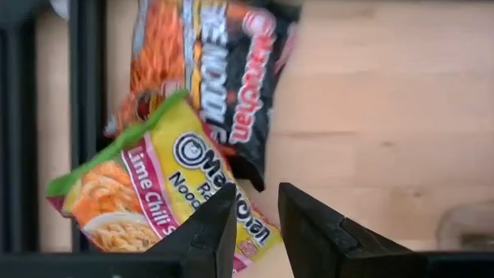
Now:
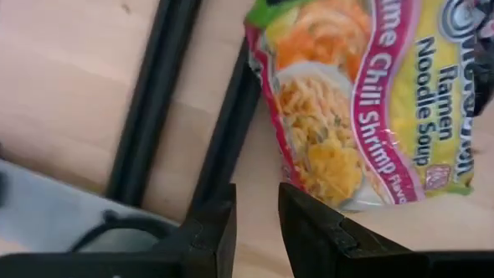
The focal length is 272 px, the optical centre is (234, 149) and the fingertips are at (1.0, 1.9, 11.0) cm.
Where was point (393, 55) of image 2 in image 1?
[158, 191]
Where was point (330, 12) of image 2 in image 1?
[100, 178]
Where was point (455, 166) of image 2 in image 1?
[254, 237]
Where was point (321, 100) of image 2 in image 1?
[123, 235]
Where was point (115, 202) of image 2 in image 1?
out of view
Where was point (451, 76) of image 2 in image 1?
[207, 189]
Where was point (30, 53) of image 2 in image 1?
out of view
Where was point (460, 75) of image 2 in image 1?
[212, 186]
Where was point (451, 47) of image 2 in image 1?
[195, 172]
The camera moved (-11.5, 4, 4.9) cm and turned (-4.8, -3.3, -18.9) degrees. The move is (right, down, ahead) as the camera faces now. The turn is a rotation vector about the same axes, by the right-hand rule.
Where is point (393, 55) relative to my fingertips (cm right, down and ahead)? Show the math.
In image 1: (158, 191)
Lens distortion: small
Without the rotation = (158, 191) rotated by (4.8, 3.3, 18.9) degrees = (169, 144)
Parallax in x = 169 - 393 = -224 px
Pixels from centre = 169 - 234 = -65 px
Depth = (focal length * move right - pixels from centre * move ahead) / parallax = (272 * (-11.5) - (-65) * 4.9) / (-224) = (-3128 - (-318.5)) / (-224) = -2809.5 / (-224) = 12.5 cm
Right of the camera = (x - centre x) * depth / focal length = (393 - 234) * 12.5 / 272 = 7.3 cm
Down from the camera = (y - centre y) * depth / focal length = (55 - 149) * 12.5 / 272 = -4.3 cm
Offset = (right, down, depth) - fingertips = (7.3, -4.3, 12.5) - (1.0, 1.9, 11.0) = (6.3, -6.2, 1.5) cm
Between the fingers? no
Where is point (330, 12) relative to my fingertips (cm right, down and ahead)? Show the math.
In image 1: (100, 178)
Lens distortion: small
Without the rotation = (100, 178) rotated by (4.8, 3.3, 18.9) degrees = (120, 114)
Parallax in x = 120 - 330 = -210 px
Pixels from centre = 120 - 234 = -114 px
Depth = (focal length * move right - pixels from centre * move ahead) / parallax = (272 * (-11.5) - (-114) * 4.9) / (-210) = (-3128 - (-558.6)) / (-210) = -2569.4 / (-210) = 12.2 cm
Right of the camera = (x - centre x) * depth / focal length = (330 - 234) * 12.2 / 272 = 4.3 cm
Down from the camera = (y - centre y) * depth / focal length = (12 - 149) * 12.2 / 272 = -6.1 cm
Offset = (right, down, depth) - fingertips = (4.3, -6.1, 12.2) - (1.0, 1.9, 11.0) = (3.3, -8.0, 1.2) cm
Between the fingers? no
